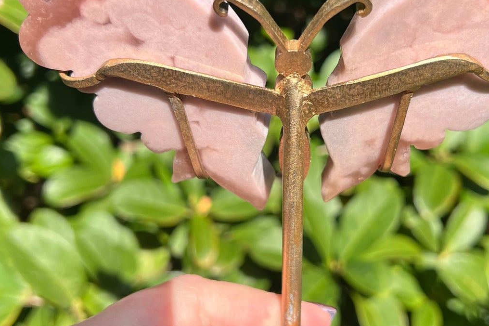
Prompt: Depth reading at the green leaf at x=318, y=208?
A. 32 cm
B. 53 cm
C. 90 cm
D. 151 cm
Response: A. 32 cm

Prompt: What's the spatial distance between the pink amethyst crystal at x=135, y=20 and the metal wing support arm at x=273, y=98?
A. 9 cm
B. 4 cm
Response: B. 4 cm

Prompt: What's the depth to the metal rod at x=292, y=245?
A. 14 cm
B. 22 cm
C. 9 cm
Response: B. 22 cm

